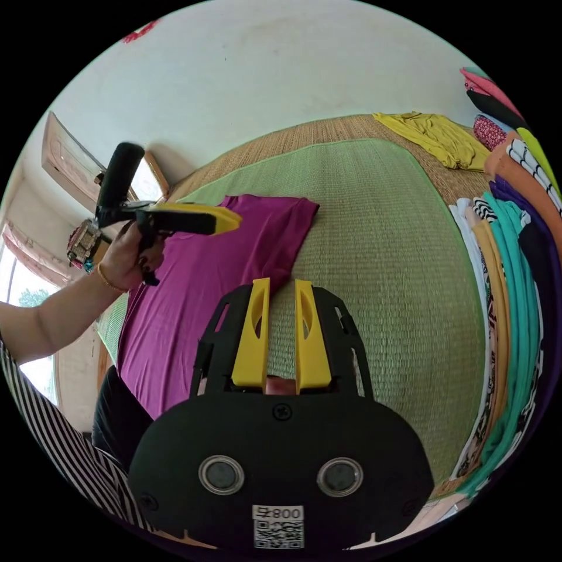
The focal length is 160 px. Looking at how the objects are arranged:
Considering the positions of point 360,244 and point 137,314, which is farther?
point 137,314

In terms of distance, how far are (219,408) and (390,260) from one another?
0.750 ft

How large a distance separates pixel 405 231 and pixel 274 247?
20.3 cm

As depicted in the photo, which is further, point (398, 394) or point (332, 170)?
point (332, 170)

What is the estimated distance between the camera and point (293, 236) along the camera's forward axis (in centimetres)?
25.6

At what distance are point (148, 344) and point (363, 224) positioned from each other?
51.7 centimetres

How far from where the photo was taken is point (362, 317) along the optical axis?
179mm

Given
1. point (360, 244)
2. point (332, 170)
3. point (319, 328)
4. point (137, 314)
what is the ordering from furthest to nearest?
point (137, 314) > point (332, 170) > point (360, 244) > point (319, 328)

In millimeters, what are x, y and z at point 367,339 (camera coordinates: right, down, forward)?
(95, 61, 167)

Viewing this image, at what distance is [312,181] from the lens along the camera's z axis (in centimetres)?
30.0

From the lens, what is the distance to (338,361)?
66mm

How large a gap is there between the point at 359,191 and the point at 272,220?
0.17m

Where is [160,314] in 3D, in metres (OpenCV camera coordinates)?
(-0.300, 0.070, 0.330)

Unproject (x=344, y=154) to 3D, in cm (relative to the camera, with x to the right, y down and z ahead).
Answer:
(14.4, -31.3, 30.3)

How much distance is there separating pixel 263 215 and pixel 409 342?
1.039ft

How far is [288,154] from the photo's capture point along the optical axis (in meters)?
0.40

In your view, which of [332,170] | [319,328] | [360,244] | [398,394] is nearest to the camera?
[319,328]

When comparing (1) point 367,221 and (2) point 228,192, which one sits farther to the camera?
(2) point 228,192

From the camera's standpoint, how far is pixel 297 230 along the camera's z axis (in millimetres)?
257

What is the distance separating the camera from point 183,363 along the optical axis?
0.25m

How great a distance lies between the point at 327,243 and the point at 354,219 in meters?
0.06

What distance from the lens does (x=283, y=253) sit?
24.9 cm

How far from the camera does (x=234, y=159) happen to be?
0.55 metres
